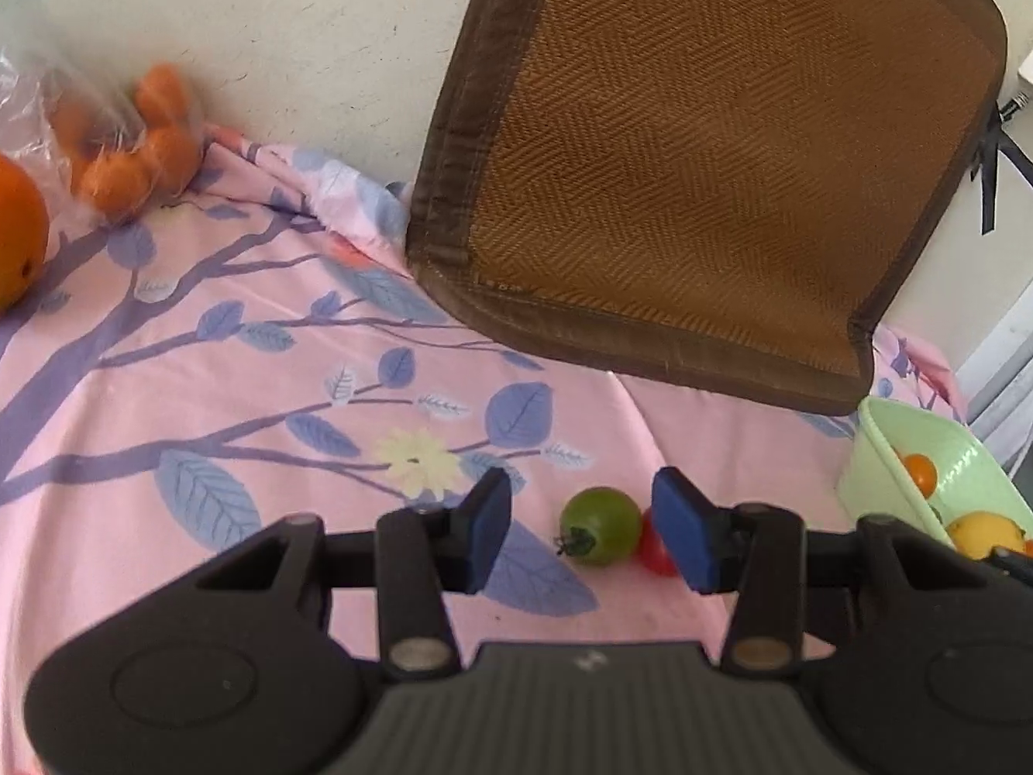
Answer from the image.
To hide the part of the green bowl located at x=875, y=483, which half of the photo should you cover, the right or left?
a. left
b. right

b

In a photo editor, should I drag the yellow fruit located at x=978, y=532 left or right to bring it horizontally closer to the green tomato located at x=599, y=522?
a. right
b. left

b

Scanning the image column by column from right to left, which do you reach first, the yellow fruit located at x=978, y=532 or the green tomato located at x=599, y=522?
a. the green tomato
b. the yellow fruit

b

